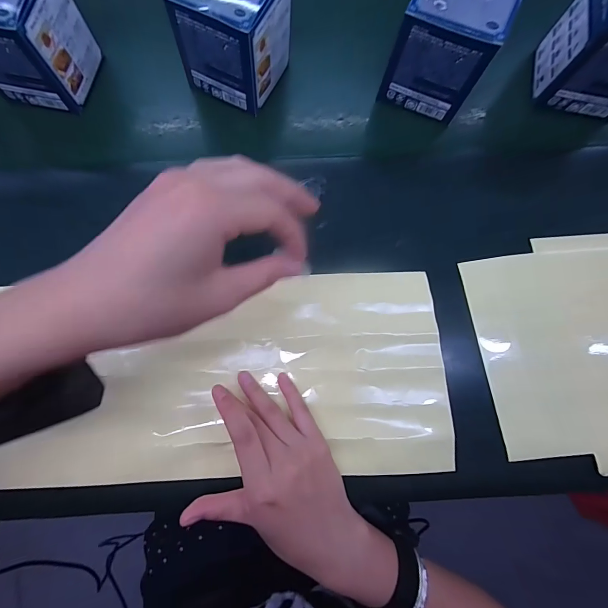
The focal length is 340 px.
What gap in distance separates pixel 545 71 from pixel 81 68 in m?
0.47

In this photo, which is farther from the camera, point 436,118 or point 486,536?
point 486,536

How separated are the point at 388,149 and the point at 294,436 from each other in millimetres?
355

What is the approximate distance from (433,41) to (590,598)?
159.9 centimetres

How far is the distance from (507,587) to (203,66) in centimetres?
175.1

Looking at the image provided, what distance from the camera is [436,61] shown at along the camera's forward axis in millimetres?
295

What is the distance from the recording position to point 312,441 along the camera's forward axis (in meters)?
0.26

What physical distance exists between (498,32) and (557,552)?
5.174 ft

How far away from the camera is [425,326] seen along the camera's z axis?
302 millimetres

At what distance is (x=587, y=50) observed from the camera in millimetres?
302

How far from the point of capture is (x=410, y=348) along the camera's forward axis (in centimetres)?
30.1

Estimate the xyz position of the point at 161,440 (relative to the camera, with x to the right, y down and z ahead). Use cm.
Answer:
(-13.1, 12.4, 30.3)

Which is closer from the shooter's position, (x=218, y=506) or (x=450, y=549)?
(x=218, y=506)

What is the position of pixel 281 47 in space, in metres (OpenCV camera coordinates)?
(-0.023, -0.252, 0.317)

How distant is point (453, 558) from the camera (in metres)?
1.38

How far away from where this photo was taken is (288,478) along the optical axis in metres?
0.23

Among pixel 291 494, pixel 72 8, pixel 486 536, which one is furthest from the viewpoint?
pixel 486 536

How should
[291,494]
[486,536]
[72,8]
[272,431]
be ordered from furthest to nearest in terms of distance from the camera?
[486,536], [72,8], [272,431], [291,494]

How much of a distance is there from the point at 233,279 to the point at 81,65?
339 mm

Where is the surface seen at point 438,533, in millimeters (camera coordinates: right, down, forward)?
(518, 902, 1423)

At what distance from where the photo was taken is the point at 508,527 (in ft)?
4.38

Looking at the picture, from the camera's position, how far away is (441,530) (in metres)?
1.43

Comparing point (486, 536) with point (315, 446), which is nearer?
point (315, 446)
